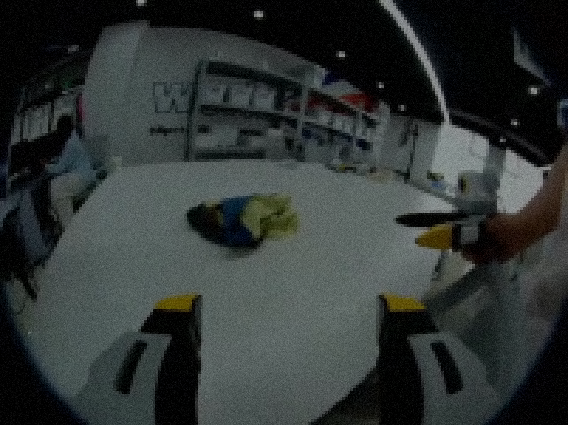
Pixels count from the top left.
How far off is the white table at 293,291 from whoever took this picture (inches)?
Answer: 10.3
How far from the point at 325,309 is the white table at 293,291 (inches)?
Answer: 2.2
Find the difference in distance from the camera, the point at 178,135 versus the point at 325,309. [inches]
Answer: 74.8
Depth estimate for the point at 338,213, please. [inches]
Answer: 23.1
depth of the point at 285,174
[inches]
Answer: 37.7
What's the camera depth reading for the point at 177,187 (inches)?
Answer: 22.0
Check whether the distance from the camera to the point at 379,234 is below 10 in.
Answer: No
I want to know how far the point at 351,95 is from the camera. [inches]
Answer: 152.6
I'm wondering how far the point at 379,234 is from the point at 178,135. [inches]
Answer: 105.6
